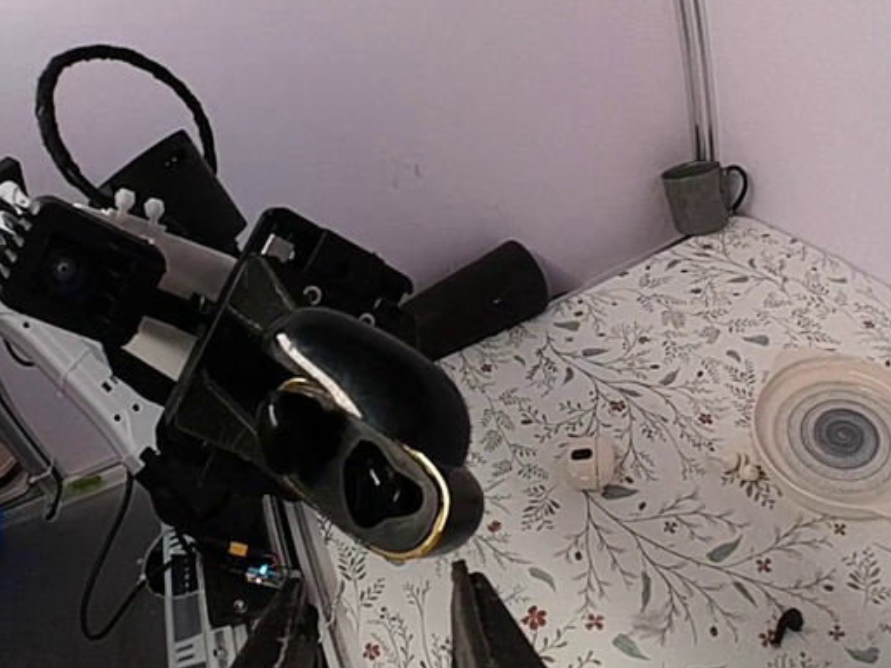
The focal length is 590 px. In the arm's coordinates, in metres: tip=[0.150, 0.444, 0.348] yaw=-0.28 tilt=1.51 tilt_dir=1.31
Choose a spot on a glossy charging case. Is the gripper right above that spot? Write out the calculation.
Glossy charging case: pixel (356, 405)
Spot straight below the gripper: below the image
Error right in the image: about 0.003 m
Error up in the image: about 0.027 m
Image right, in the arm's axes = (cos(yaw), sin(yaw)) = (cos(-0.28), sin(-0.28)) = (0.961, -0.276)
Image up, in the arm's axes = (-sin(yaw), cos(yaw)) = (0.276, 0.961)
Move = error right * image right + error up * image up = 0.003 * (0.961, -0.276) + 0.027 * (0.276, 0.961) = (0.010, 0.025) m
Goal = tip + move = (0.150, 0.444) + (0.010, 0.025) = (0.160, 0.469) m
Length of the move = sqrt(0.010^2 + 0.025^2) = 0.027 m
Lined up (within 0.02 m)? 0.027 >= 0.02, so no
